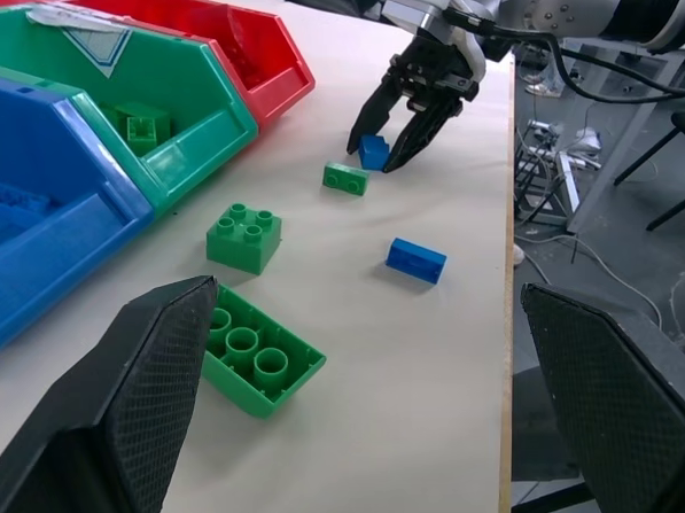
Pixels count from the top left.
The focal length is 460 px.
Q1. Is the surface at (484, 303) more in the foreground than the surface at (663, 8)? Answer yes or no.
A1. Yes.

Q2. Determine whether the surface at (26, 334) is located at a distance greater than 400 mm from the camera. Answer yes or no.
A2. No.

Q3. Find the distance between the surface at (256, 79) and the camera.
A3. ~401 mm.

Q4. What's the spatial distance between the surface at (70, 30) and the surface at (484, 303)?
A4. ~330 mm.

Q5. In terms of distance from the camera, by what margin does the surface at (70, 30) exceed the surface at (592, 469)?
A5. ~236 mm.

